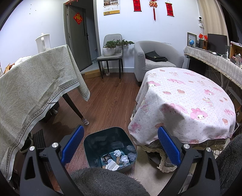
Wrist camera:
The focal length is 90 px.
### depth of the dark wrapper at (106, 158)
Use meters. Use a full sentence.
Seen from the camera, the dark wrapper at (106, 158) lies at a depth of 0.554m.

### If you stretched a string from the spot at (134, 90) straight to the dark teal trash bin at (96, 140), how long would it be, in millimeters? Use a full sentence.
The real-world distance between the spot at (134, 90) and the dark teal trash bin at (96, 140) is approximately 924mm.

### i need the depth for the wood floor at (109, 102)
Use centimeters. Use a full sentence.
In this image, the depth of the wood floor at (109, 102) is roughly 110.6cm.

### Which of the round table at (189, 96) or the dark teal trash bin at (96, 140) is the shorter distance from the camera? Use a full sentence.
Comparing the round table at (189, 96) and the dark teal trash bin at (96, 140), the smaller distance from the camera belongs to the round table.

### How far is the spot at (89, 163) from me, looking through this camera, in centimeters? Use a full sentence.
From the viewpoint of this photo, the spot at (89, 163) is 33.1cm away.

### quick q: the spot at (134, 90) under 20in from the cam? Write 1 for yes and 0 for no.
0

